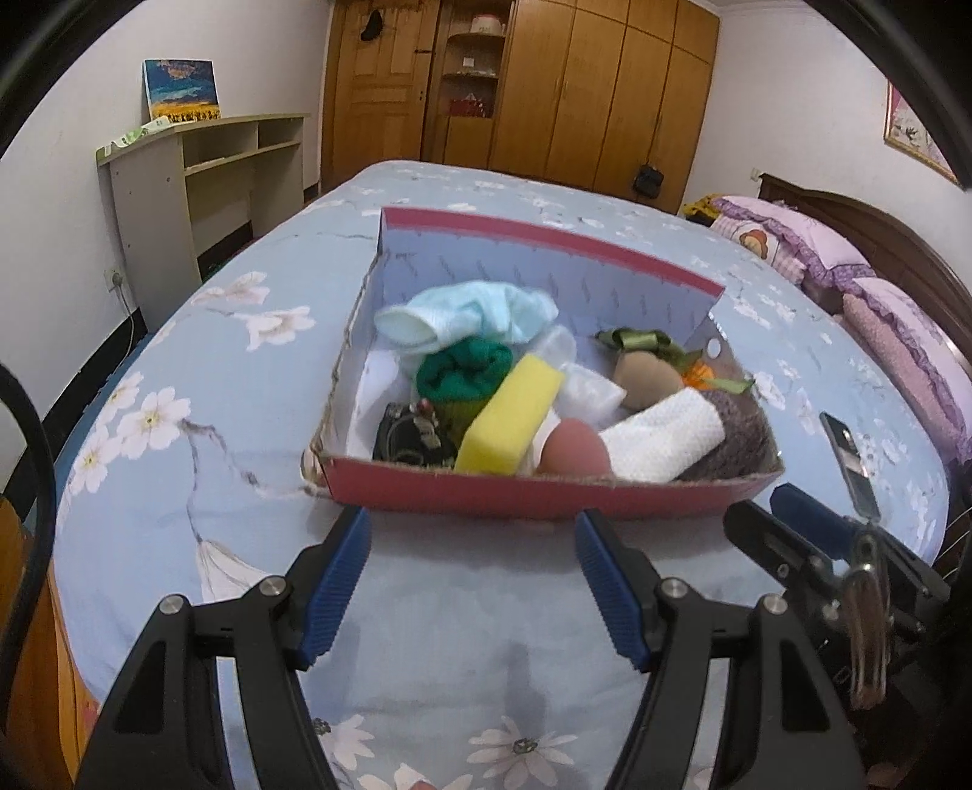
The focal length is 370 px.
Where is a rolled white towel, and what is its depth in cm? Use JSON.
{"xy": [665, 440], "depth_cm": 19.7}
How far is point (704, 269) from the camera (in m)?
0.656
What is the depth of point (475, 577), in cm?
16.7
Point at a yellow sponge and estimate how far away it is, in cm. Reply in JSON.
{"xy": [510, 417], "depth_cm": 15.4}
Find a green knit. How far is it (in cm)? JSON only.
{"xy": [464, 367], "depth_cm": 18.2}
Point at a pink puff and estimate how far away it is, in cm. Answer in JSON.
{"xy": [574, 453], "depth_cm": 18.3}
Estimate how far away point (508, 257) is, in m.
0.247
